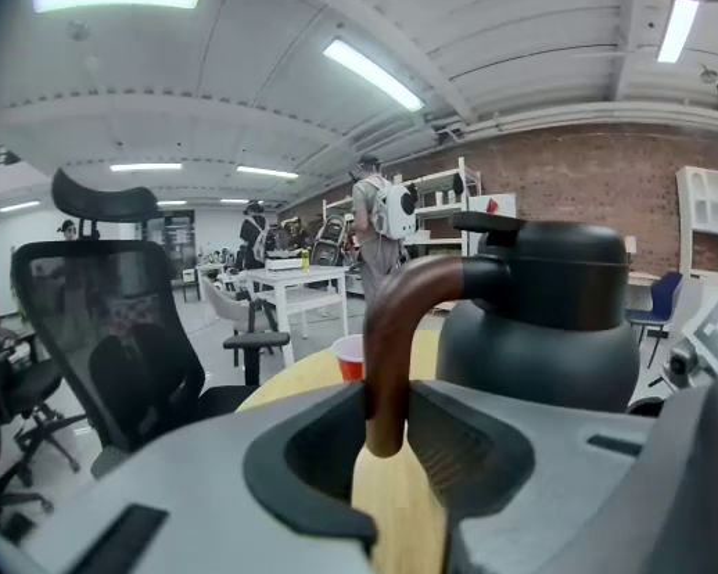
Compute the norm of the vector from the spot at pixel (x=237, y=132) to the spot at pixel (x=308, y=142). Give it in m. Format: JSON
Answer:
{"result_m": 1.221}
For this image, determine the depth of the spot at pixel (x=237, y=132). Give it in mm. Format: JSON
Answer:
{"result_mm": 2681}
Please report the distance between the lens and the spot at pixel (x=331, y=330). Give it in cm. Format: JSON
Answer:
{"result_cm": 238.5}
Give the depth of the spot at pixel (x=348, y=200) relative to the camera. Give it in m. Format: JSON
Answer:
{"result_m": 3.700}
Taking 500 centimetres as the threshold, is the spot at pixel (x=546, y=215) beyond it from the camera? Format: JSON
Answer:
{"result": false}
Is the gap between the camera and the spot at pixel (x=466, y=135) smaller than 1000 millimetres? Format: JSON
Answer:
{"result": false}
